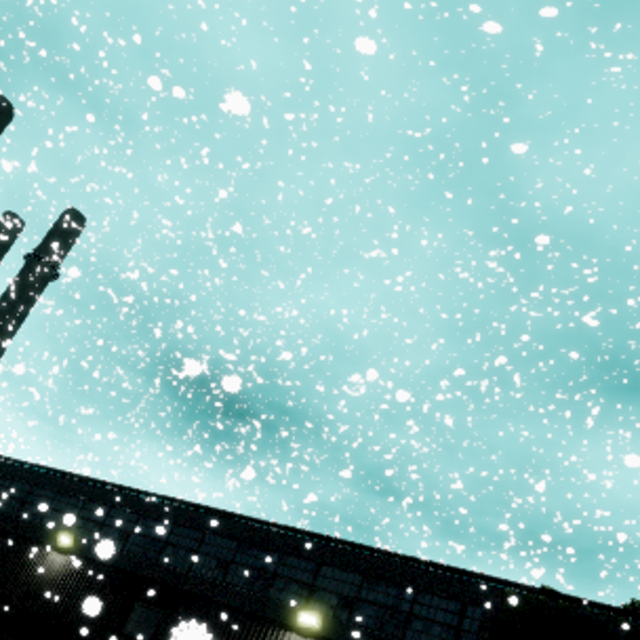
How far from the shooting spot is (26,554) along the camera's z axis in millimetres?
20796

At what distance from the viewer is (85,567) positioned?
65.3ft

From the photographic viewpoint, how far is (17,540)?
21323mm

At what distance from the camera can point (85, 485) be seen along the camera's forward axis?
73.2 feet

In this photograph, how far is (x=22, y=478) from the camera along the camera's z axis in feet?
76.3

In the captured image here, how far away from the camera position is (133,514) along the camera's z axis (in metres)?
21.1

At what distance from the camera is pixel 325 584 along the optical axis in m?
18.0

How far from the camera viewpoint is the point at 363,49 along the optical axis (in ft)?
15.0

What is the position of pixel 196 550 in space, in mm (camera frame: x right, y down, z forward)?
(-3820, 7195, 19608)

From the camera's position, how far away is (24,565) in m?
20.5
